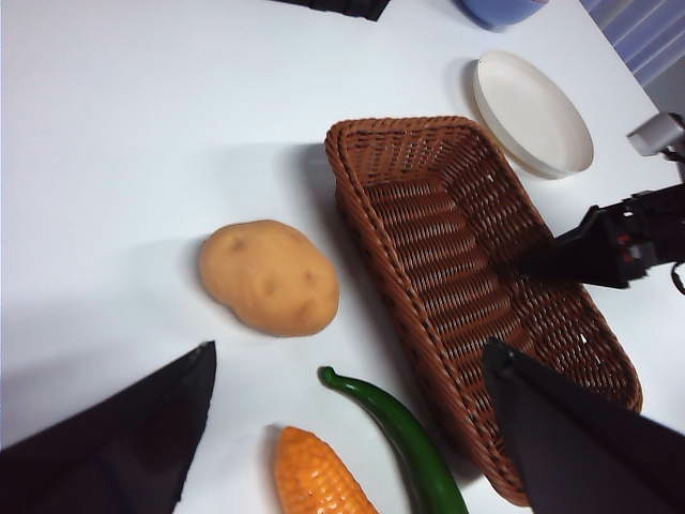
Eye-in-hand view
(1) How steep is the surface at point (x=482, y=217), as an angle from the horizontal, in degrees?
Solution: 73 degrees.
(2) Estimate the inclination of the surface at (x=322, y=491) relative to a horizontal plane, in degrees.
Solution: 7 degrees.
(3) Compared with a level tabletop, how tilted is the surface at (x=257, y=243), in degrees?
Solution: 20 degrees.
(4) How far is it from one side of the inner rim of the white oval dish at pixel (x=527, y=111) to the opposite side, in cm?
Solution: 19 cm.
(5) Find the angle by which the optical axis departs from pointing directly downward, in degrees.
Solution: 40 degrees.
